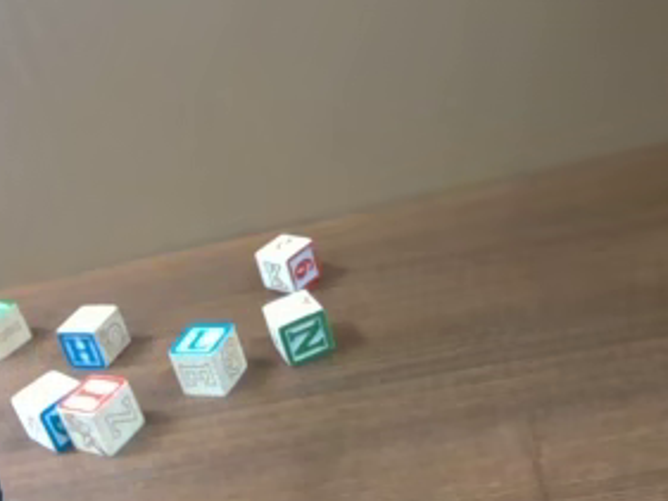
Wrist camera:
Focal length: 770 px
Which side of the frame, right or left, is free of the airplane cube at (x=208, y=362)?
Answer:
Right.
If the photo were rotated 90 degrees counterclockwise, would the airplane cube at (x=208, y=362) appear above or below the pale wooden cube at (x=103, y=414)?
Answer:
Above.
